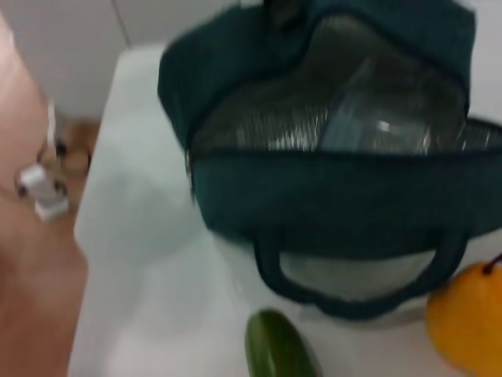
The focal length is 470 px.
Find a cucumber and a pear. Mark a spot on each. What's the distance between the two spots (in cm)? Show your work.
Cucumber: pixel (279, 349), depth ≈ 30.1 cm
Pear: pixel (466, 322), depth ≈ 29.6 cm
Gap in the image plane ≈ 11.6 cm
Depth gap = 30.1 - 29.6 = 0.5 cm
Distance = sqrt(gap in the image plane^2 + depth gap^2) = sqrt(11.6^2 + 0.5^2) = 11.6 cm
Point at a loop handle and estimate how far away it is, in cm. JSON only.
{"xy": [353, 286], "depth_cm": 37.0}
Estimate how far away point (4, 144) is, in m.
2.106
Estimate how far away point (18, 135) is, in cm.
214.5
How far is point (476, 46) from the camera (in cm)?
59.9
